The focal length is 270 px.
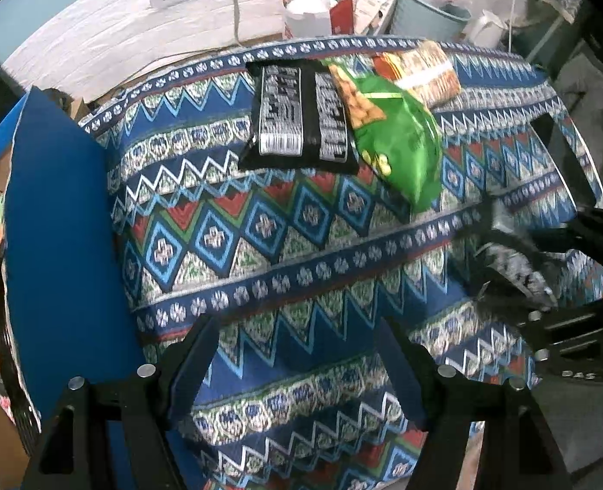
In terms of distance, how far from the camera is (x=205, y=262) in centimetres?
16.5

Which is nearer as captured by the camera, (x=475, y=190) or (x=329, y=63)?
(x=329, y=63)

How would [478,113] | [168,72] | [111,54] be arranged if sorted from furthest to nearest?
[111,54] → [478,113] → [168,72]

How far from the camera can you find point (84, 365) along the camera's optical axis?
0.296 ft

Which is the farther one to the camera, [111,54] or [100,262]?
[111,54]

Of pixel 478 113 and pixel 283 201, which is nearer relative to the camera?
pixel 283 201

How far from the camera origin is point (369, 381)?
16.4 centimetres

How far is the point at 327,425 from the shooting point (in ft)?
0.492

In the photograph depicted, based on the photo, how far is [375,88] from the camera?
0.162m

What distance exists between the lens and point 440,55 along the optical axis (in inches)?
7.08

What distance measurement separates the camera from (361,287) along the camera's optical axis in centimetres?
18.4

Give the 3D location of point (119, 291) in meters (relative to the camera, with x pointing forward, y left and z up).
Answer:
(0.158, 0.132, -0.034)

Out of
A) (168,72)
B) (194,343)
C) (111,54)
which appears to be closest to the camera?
(194,343)

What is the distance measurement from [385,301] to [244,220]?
0.116 meters

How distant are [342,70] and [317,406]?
23.6cm

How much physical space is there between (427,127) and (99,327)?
0.821ft

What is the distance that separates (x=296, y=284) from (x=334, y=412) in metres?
0.094

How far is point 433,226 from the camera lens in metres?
0.203

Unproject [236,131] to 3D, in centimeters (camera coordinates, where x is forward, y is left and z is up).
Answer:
(19.6, 5.2, 9.2)

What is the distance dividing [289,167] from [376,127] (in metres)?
0.073

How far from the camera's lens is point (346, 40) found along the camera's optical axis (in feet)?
0.695

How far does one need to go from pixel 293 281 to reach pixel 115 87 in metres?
0.926

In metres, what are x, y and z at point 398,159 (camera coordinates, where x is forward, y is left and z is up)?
(0.168, -0.067, 0.059)
